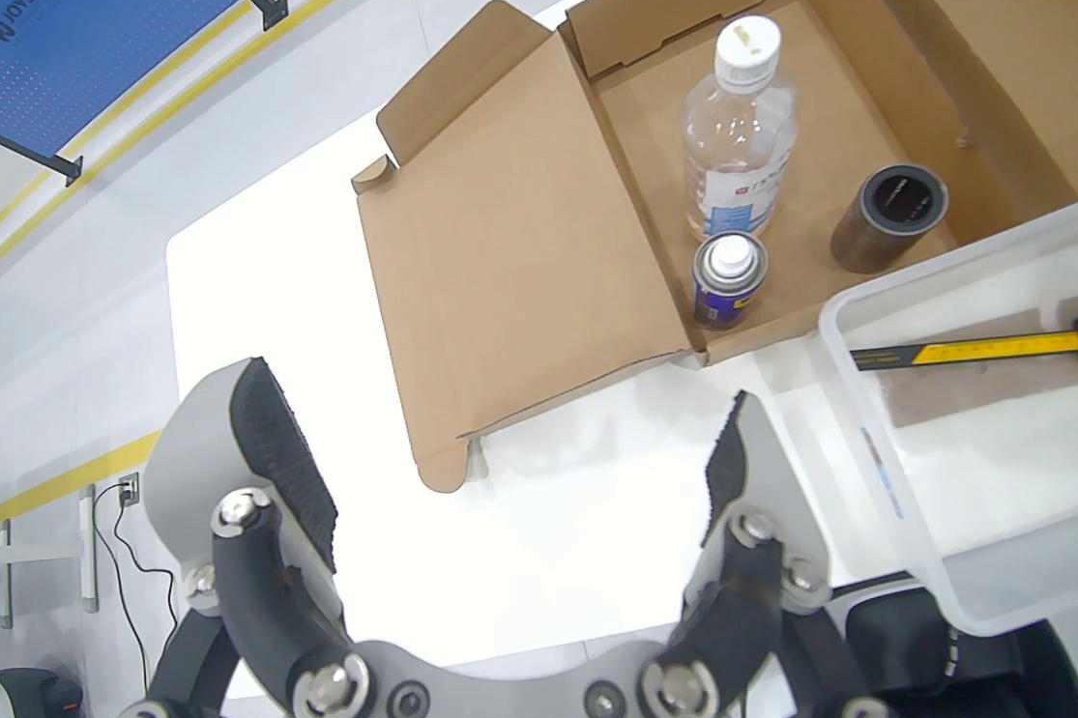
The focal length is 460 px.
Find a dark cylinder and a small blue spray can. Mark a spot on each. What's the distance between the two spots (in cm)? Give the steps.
Dark cylinder: pixel (889, 219), depth ≈ 30.6 cm
Small blue spray can: pixel (730, 281), depth ≈ 28.4 cm
Gap across the image ≈ 13.4 cm
Depth gap = 30.6 - 28.4 = 2.2 cm
Straight-line distance = √(gap across the image² + depth gap²) = √(13.4² + 2.2²) = 13.6 cm
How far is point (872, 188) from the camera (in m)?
0.291
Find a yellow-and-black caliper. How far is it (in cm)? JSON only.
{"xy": [991, 347], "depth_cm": 30.5}
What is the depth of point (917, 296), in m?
0.305
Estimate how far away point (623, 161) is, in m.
0.400
